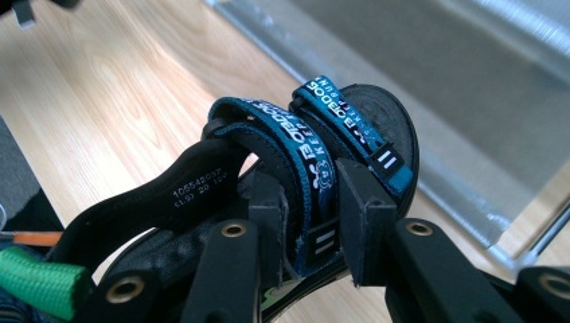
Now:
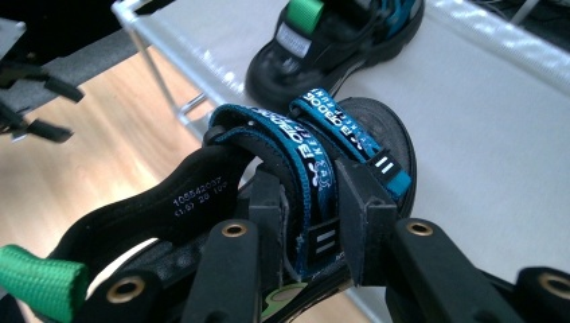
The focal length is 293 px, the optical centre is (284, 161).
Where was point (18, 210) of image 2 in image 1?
[32, 98]
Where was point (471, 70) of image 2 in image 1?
out of view
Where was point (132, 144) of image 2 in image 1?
[152, 29]
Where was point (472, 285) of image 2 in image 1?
on the gripper
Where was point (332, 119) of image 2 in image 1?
moved
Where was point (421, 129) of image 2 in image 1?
out of view
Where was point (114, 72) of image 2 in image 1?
out of view
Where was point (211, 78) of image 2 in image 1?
out of view
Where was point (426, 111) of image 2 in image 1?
out of view
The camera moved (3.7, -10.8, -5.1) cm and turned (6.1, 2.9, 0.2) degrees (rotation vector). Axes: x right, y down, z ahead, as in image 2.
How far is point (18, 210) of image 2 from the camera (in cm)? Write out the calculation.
Match in image 1: (32, 98)
Lens distortion: small
Without the rotation = (32, 98) rotated by (-6.1, -2.9, -0.2) degrees = (10, 129)
Shift in y = 129 − 210 = -81 px
Pixels from centre = 129 − 161 = -32 px
Depth = (focal length × move down − pixels from centre × move ahead) / shift = (293 × (-10.8) − (-32) × (-5.1)) / (-81) = (-3164.4 − 163.2) / (-81) = -3327.6 / (-81) = 41.1 cm
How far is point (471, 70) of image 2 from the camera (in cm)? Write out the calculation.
Match in image 1: out of view, so can't triangulate
Estimated depth ≈ 26.2 cm
